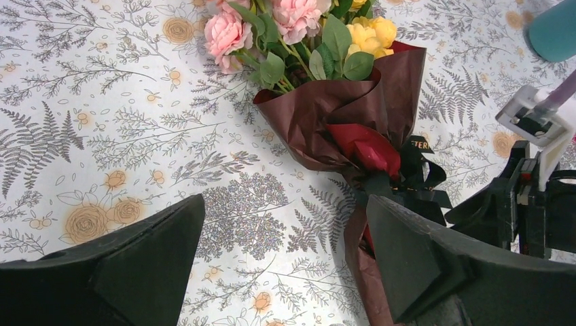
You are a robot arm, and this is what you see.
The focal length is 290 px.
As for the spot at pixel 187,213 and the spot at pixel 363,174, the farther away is the spot at pixel 363,174.
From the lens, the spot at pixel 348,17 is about 38.4 cm away.
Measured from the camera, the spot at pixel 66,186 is 31.8 cm away.
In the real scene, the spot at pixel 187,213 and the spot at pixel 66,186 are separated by 27.8 cm, point to point.
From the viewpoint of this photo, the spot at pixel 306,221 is 37.6 cm away.
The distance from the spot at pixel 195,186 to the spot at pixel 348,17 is 29.4 cm.
